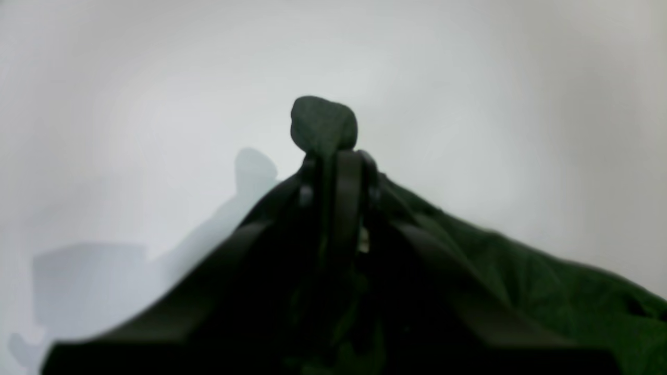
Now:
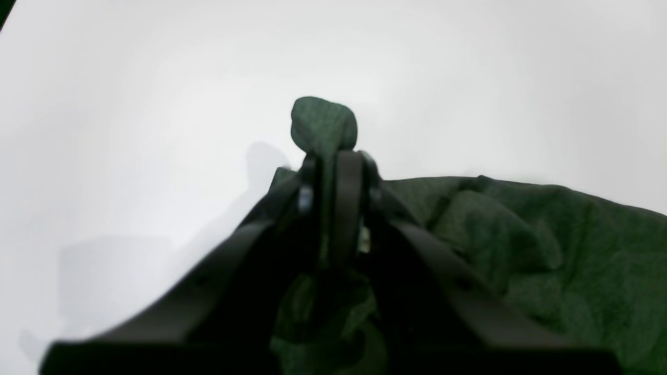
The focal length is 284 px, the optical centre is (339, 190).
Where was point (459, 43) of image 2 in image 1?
[391, 128]
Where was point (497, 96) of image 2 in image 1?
[430, 179]
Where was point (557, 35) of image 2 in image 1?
[489, 113]
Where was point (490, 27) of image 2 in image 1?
[422, 110]
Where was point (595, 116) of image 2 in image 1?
[527, 191]
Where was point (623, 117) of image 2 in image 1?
[555, 190]
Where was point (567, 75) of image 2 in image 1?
[500, 152]
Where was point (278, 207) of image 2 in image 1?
on the gripper
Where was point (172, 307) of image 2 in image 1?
on the gripper
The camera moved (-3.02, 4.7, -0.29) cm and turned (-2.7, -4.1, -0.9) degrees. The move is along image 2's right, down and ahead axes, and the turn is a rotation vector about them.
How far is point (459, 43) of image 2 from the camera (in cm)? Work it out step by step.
Match in image 1: (391, 128)
Lens distortion: small
With the camera's turn undone = (391, 128) rotated by (2.7, 4.1, 0.9) degrees = (414, 114)
Shift in y = 114 − 43 = 71 px
Pixels from centre = 114 − 190 = -76 px
Depth = (focal length × move down − pixels from centre × move ahead) / shift = (284 × 4.7 − (-76) × (-0.29)) / 71 = (1334.8 − 22.04) / 71 = 1312.76 / 71 = 18.5 cm
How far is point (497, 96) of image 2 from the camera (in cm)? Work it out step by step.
Match in image 1: (430, 179)
Lens distortion: small
With the camera's turn undone = (430, 179) rotated by (2.7, 4.1, 0.9) degrees = (454, 167)
Shift in y = 167 − 96 = 71 px
Pixels from centre = 167 − 190 = -23 px
Depth = (focal length × move down − pixels from centre × move ahead) / shift = (284 × 4.7 − (-23) × (-0.29)) / 71 = (1334.8 − 6.67) / 71 = 1328.13 / 71 = 18.7 cm
